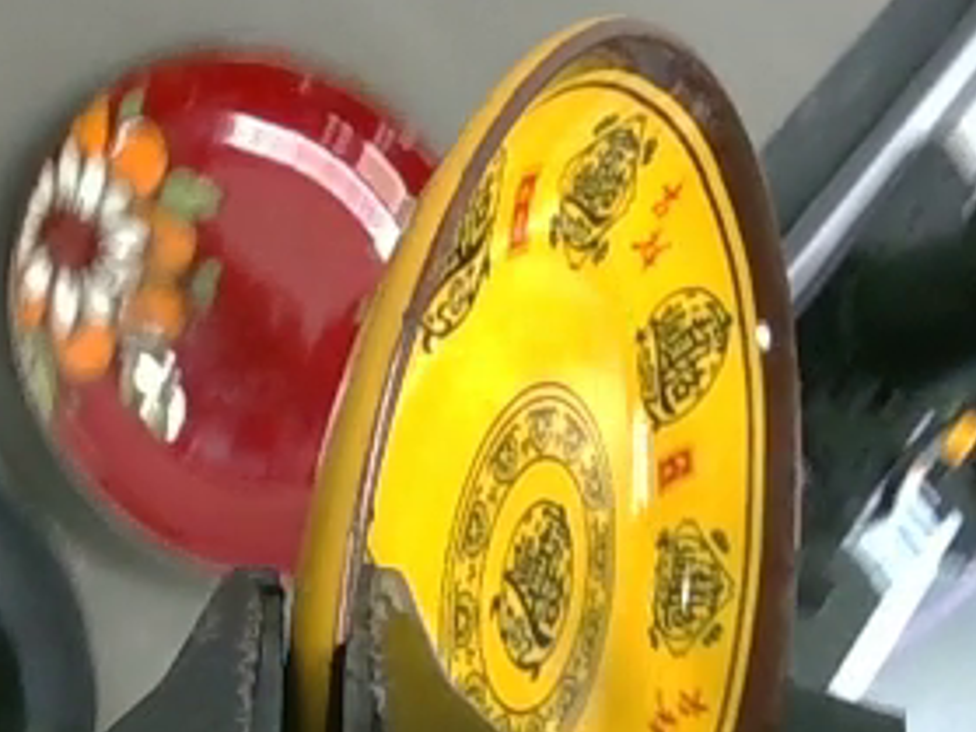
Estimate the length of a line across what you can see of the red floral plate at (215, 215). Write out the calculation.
Physical size ≈ 14.4 cm
Edge pixels: (116, 513), (275, 52)
Apparent size = √((275 - 116)² + (513 - 52)²) = 488 px
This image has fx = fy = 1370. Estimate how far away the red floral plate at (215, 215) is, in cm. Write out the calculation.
Depth = focal length × physical size / apparent size = 1370 × 14.4 / 488 = 40.4 cm
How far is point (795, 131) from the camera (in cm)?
53.8
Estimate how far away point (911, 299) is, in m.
0.49
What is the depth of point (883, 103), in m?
0.57
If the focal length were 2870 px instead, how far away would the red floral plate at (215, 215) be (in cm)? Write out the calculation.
Depth = focal length × physical size / apparent size = 2870 × 14.4 / 488 = 84.7 cm
